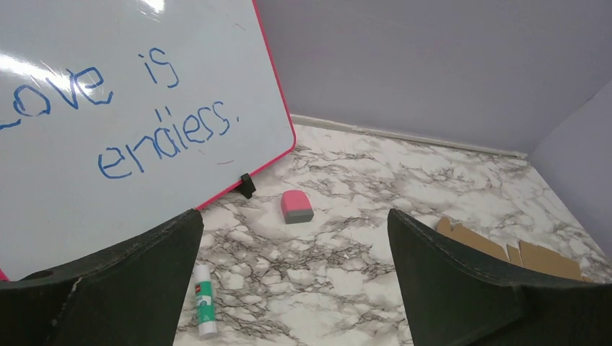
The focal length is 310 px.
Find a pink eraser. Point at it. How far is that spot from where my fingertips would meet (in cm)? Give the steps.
Where the fingertips would meet: at (293, 216), depth: about 14.9 cm
Pink eraser: at (296, 208), depth: about 48.5 cm
Ahead = object depth - fingertip depth = 48.5 - 14.9 = 33.6 cm
Right of the fingertips: about -1.2 cm
Down from the fingertips: about 3.1 cm
Total distance = sqrt(ahead^2 + right^2 + down^2) = sqrt(33.6^2 + (-1.2)^2 + 3.1^2) = 33.8 cm
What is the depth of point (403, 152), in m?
0.715
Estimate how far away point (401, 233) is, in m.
0.127
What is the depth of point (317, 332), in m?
0.393
